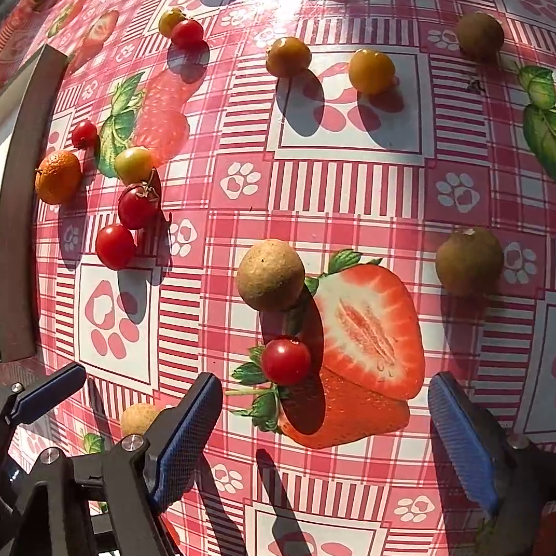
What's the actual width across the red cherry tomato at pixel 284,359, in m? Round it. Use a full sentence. To grasp the red cherry tomato at pixel 284,359, the gripper must open about 0.02 m.
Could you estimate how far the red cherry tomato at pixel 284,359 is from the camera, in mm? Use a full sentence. Measured from the camera, the red cherry tomato at pixel 284,359 is 119 mm away.
